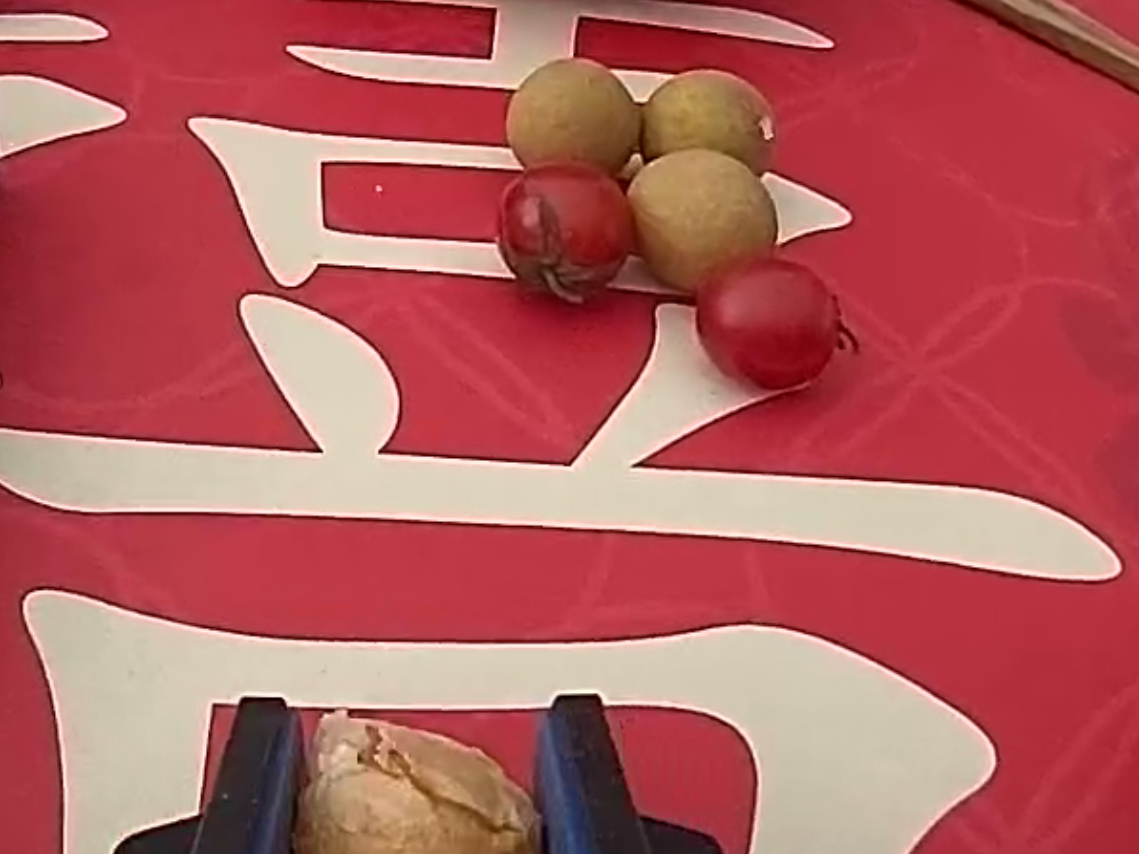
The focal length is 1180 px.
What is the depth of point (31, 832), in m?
0.13
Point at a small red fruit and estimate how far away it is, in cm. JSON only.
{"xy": [562, 228], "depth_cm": 18.4}
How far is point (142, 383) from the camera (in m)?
0.18
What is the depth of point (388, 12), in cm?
26.2
